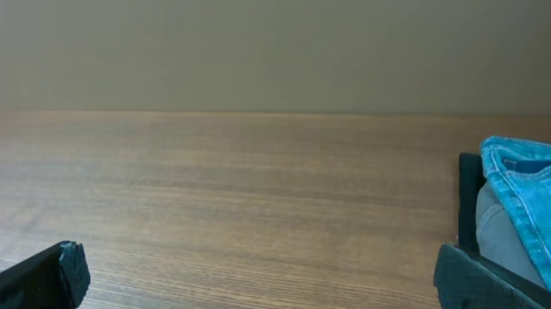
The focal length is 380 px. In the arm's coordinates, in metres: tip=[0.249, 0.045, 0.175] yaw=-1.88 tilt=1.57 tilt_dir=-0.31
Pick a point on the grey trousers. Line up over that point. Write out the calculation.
Grey trousers: pixel (500, 235)
Going straight down, the gripper lands: below the image
Error right in the image ≈ 0.175 m
Error up in the image ≈ 0.163 m
Image right, in the arm's axes = (cos(yaw), sin(yaw)) = (cos(-1.88), sin(-1.88)) = (-0.304, -0.953)
Image up, in the arm's axes = (-sin(yaw), cos(yaw)) = (0.953, -0.304)
Move = error right × image right + error up × image up = 0.175 × (-0.304, -0.953) + 0.163 × (0.953, -0.304) = (0.102, -0.216) m
Goal = tip + move = (0.249, 0.045) + (0.102, -0.216) = (0.351, -0.171) m
Distance to move = √(0.102² + (-0.216)²) = 0.239 m
Lined up already (within 0.02 m)? 0.239 ≥ 0.02, so no
